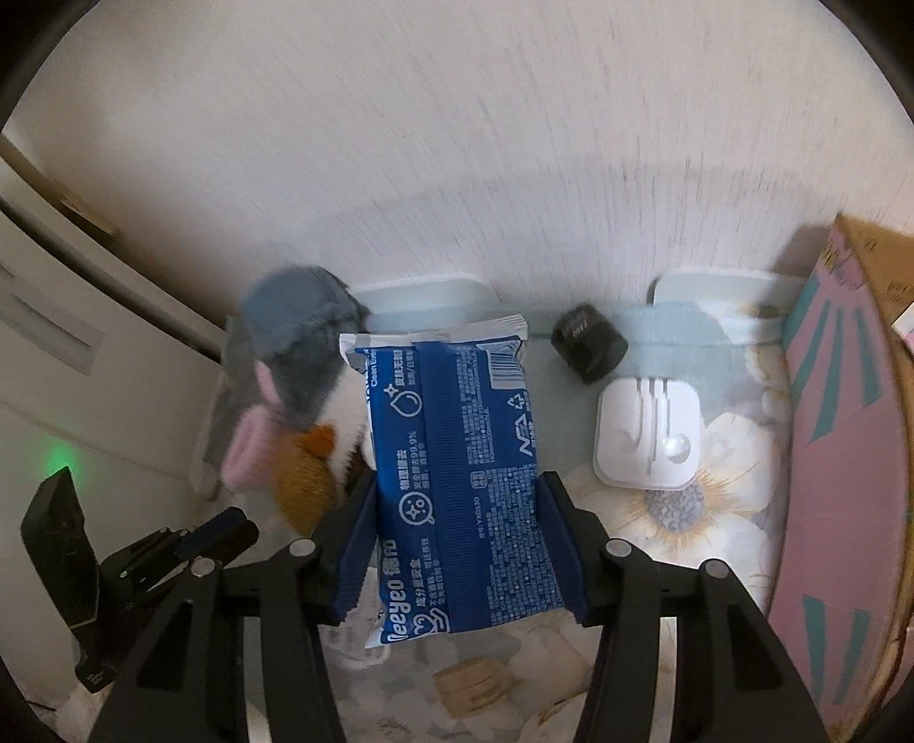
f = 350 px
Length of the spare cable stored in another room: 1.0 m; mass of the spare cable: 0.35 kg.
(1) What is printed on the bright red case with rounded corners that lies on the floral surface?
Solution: The case is white, not red.
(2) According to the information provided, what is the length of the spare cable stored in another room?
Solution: 1.0 m
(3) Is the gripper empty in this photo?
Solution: No, it is holding a packet.
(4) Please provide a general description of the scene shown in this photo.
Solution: A black gripper is holding a blue and white packet above a surface with a floral pattern. Around it are a plush toy, a small dark cylindrical object, a white case with rounded corners, and a pink and teal box at the right. A pale wall with a streaked texture rises behind them.
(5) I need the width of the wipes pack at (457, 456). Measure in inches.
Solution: The wipes pack at (457, 456): about 2.0 in.
